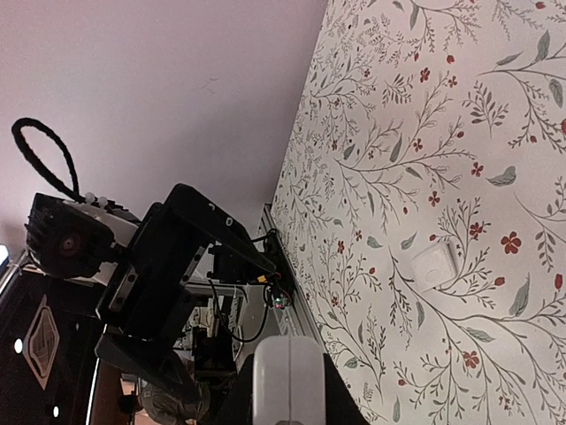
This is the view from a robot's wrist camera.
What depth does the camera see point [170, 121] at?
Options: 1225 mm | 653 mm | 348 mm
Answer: 653 mm
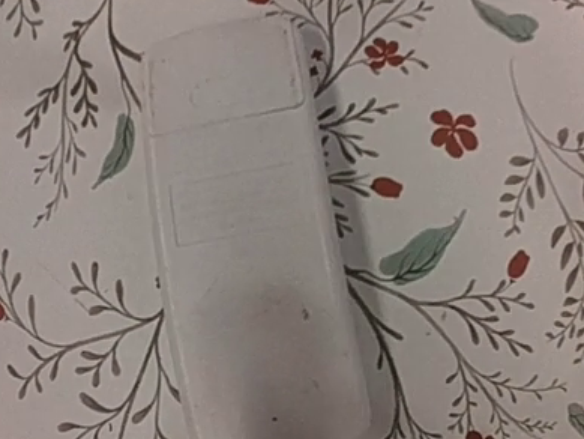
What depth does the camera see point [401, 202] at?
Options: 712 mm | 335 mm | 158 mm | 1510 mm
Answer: 158 mm
